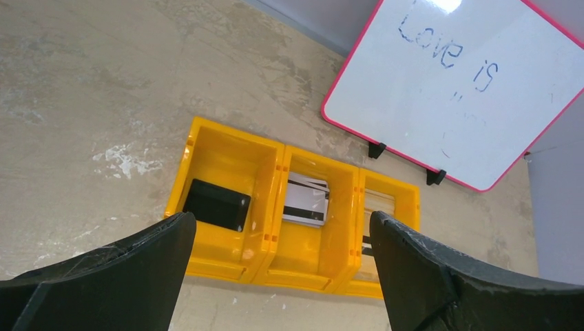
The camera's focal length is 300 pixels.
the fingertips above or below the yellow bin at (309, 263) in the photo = Above.
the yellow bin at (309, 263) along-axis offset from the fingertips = 4.4 inches.
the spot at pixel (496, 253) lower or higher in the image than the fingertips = Lower.
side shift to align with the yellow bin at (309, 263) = Right 1.1 inches.
